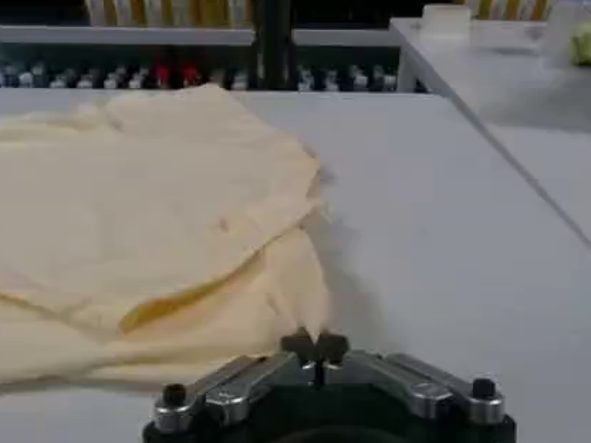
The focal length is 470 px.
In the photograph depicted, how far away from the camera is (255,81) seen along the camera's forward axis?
1322 millimetres

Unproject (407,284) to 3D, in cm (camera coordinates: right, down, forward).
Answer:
(6.8, 3.9, 28.6)

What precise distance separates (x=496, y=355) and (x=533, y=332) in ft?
0.101

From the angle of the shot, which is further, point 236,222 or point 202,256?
point 236,222

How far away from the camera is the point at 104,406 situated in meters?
0.206

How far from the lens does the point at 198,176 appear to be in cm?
39.6

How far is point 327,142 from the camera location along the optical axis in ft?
1.542

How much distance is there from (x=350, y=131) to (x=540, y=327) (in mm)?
297

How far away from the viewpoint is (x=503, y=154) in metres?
0.475

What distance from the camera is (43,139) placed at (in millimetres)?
451

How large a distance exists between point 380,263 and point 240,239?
3.58 inches

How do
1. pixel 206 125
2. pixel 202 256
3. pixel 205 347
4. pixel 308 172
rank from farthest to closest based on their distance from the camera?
pixel 206 125 > pixel 308 172 > pixel 202 256 > pixel 205 347

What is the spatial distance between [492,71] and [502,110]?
0.651ft

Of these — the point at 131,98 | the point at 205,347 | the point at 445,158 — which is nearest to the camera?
the point at 205,347

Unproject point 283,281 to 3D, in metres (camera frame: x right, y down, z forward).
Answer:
(-0.007, 0.033, 0.254)

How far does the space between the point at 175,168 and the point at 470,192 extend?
25.0cm

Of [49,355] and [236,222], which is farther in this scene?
[236,222]

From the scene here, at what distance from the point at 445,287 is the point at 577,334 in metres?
0.074

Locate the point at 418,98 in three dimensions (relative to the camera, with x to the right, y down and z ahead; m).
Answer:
(0.155, -0.155, 0.600)

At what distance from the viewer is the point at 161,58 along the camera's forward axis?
145.4cm

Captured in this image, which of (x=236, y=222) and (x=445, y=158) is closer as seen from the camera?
(x=236, y=222)

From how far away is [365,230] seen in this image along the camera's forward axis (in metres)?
0.335

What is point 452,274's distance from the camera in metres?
0.295
